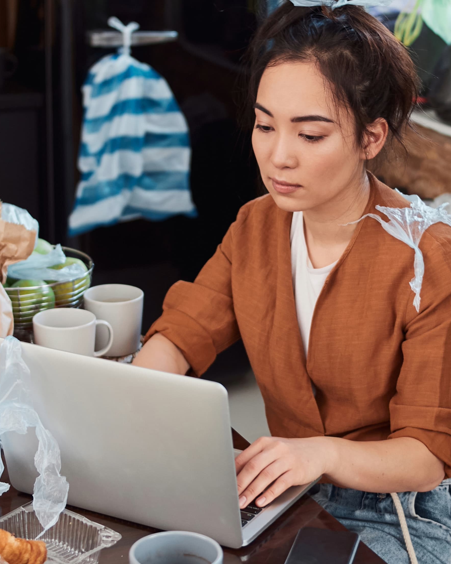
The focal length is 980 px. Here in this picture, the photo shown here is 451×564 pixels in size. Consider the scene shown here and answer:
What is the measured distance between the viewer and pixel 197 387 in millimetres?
942

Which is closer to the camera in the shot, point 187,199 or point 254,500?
point 254,500

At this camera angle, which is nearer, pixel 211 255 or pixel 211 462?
pixel 211 462

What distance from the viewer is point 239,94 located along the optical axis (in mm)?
2819

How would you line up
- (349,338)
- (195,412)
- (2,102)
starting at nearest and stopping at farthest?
(195,412)
(349,338)
(2,102)

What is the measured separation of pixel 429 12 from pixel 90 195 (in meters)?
1.03

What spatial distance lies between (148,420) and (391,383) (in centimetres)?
52

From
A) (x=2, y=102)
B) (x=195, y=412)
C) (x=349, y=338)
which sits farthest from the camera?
(x=2, y=102)

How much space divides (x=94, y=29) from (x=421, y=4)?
2.83 ft

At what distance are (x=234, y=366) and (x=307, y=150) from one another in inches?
73.5

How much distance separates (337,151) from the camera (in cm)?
132

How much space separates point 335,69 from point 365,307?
330 mm

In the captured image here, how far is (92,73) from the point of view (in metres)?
2.66

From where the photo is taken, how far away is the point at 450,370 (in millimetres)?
1303

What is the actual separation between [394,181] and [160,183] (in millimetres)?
713

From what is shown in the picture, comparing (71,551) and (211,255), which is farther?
(211,255)

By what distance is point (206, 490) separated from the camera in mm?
1004

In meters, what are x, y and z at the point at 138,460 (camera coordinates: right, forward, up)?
(-0.09, 1.03, -0.19)

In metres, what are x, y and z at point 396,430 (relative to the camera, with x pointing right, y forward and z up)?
(0.23, 1.32, -0.20)

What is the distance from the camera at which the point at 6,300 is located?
1397 mm

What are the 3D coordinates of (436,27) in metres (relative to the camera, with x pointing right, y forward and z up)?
(0.53, 2.47, 0.64)

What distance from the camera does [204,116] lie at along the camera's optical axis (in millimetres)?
2860

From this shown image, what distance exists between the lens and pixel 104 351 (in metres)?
1.41
